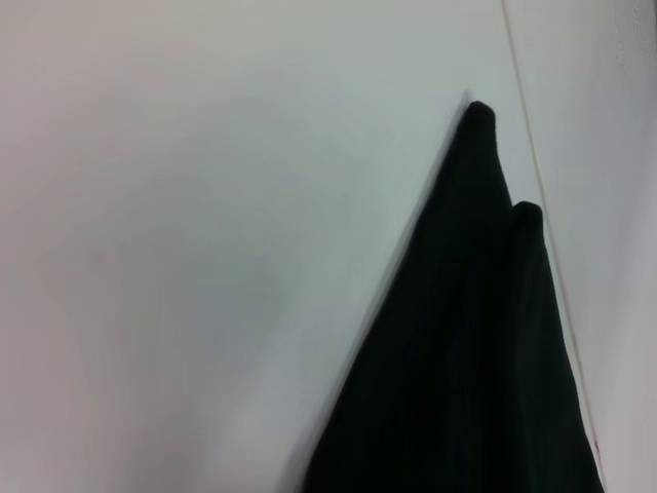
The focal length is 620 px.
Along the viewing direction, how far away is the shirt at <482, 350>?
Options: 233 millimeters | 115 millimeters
233 millimeters
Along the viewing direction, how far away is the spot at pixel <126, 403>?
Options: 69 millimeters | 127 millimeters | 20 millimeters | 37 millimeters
127 millimeters
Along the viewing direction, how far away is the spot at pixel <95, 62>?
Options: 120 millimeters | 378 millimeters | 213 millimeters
120 millimeters
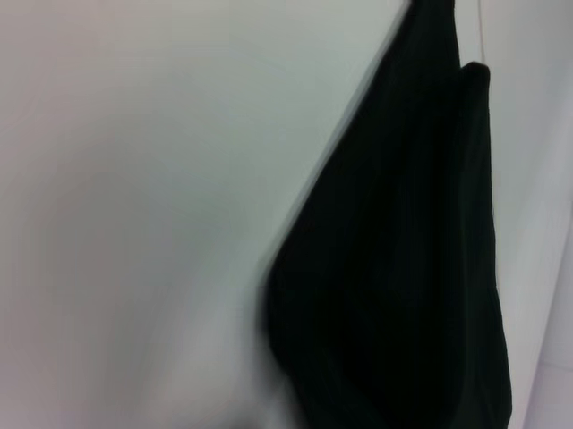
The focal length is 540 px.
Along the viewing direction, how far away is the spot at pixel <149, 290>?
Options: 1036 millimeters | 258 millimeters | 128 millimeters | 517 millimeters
128 millimeters
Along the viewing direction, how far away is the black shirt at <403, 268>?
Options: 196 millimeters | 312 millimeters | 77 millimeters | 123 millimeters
196 millimeters
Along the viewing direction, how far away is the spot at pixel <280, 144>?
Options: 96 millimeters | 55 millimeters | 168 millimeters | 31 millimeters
168 millimeters
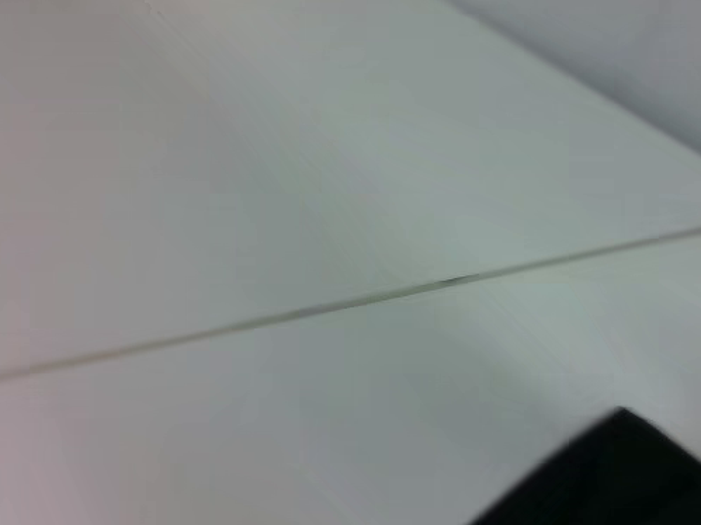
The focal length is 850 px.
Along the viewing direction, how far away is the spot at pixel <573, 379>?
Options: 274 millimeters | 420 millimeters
420 millimeters
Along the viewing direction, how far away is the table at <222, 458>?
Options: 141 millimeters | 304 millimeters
304 millimeters
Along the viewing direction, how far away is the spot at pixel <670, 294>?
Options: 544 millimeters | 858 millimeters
544 millimeters
